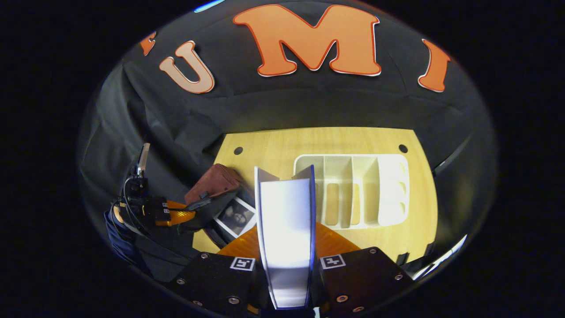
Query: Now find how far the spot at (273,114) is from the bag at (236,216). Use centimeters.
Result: roughly 50.7 cm
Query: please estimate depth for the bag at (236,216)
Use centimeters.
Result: roughly 50.0 cm
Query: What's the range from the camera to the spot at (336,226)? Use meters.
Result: roughly 0.444 m
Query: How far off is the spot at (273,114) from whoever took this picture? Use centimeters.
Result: roughly 58.6 cm
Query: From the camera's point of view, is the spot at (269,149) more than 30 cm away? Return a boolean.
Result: true
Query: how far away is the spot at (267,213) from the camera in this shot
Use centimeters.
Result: roughly 8.6 cm
